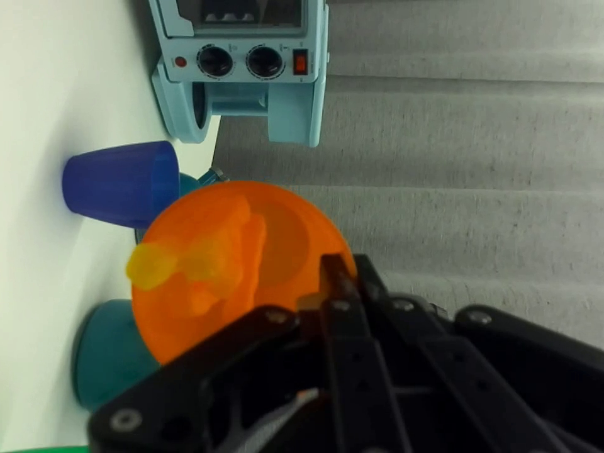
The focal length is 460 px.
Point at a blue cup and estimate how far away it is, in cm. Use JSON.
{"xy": [121, 178], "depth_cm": 36.0}
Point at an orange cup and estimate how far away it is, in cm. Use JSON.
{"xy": [227, 253], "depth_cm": 17.6}
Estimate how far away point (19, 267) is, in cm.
32.4
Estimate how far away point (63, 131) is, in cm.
37.1
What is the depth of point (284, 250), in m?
0.179
